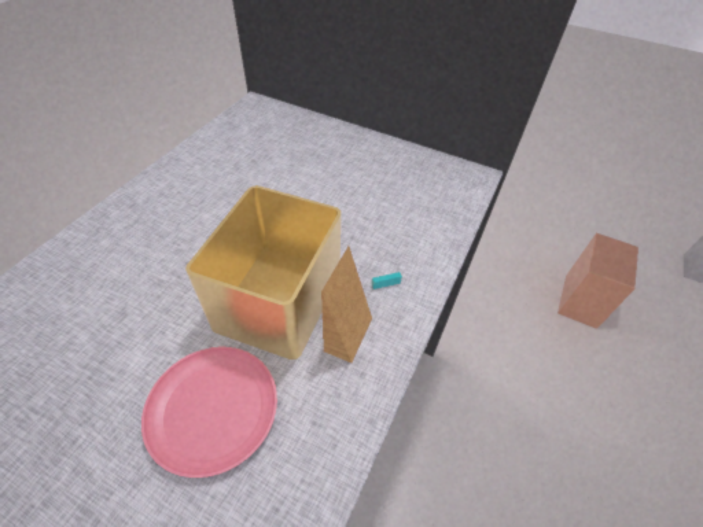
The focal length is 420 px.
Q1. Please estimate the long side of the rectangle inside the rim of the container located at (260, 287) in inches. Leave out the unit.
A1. 7

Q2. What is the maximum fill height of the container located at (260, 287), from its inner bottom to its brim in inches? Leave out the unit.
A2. 6

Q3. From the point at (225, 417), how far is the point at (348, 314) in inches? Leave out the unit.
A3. 9

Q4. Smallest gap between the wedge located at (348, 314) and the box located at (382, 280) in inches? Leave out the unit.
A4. 2

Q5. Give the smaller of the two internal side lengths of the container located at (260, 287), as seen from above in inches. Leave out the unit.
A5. 6

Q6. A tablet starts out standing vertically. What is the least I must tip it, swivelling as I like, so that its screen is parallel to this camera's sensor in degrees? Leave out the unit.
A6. 51

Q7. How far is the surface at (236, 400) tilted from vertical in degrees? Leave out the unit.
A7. 90

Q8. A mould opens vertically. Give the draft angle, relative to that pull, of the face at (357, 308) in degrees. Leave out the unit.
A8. 17

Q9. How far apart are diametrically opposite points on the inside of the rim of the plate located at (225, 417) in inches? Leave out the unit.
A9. 7

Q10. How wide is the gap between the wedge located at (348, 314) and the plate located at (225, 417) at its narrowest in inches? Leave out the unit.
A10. 4

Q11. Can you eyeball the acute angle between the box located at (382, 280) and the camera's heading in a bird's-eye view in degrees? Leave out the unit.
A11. 71

